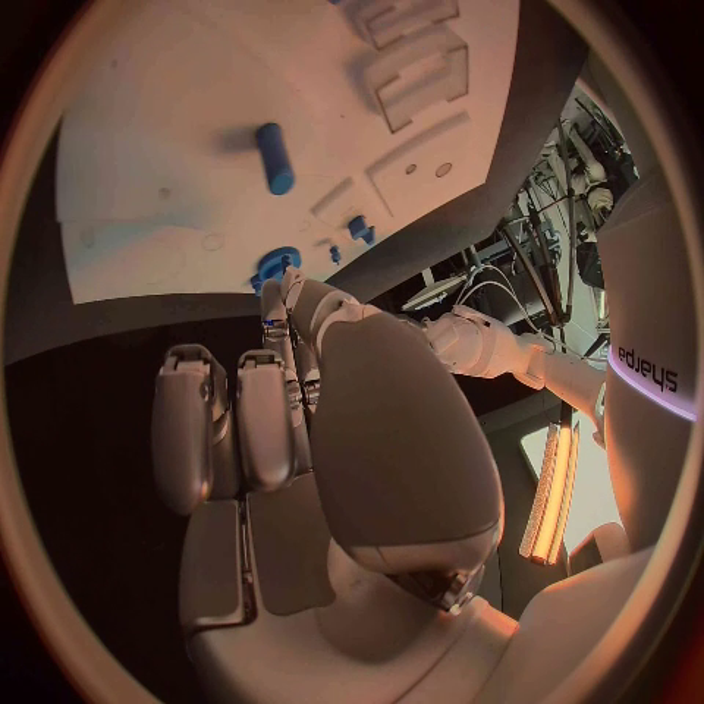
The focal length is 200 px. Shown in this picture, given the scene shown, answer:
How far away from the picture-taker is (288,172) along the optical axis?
87mm

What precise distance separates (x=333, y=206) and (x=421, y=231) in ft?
0.782

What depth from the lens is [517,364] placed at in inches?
15.09

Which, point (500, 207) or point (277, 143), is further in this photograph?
point (500, 207)

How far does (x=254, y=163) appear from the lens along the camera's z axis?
113 mm

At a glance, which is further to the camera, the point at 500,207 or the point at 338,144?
the point at 500,207

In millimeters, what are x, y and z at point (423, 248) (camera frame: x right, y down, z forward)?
(197, -211, 459)

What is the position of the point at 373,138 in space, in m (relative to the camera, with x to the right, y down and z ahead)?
(0.023, -0.144, 0.130)

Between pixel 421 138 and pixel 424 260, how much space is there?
0.462 meters

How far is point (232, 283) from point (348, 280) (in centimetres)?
28.8

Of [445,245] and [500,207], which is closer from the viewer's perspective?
[500,207]

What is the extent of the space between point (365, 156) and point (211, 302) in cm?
27.1

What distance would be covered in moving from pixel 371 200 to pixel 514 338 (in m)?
0.411

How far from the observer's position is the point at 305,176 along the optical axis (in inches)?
5.80

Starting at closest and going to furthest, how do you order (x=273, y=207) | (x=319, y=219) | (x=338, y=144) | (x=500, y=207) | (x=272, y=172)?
1. (x=272, y=172)
2. (x=338, y=144)
3. (x=273, y=207)
4. (x=319, y=219)
5. (x=500, y=207)

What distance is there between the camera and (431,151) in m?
0.154

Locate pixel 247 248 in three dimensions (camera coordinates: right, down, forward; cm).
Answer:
(-11.5, -9.6, 20.2)

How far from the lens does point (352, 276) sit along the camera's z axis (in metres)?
0.461

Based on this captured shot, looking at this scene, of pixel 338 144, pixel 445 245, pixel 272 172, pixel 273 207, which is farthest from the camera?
pixel 445 245

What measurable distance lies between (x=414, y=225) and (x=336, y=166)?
22.3cm

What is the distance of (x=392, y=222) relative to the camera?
0.910 feet

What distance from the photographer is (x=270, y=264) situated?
23.8 centimetres

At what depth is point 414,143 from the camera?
140 mm
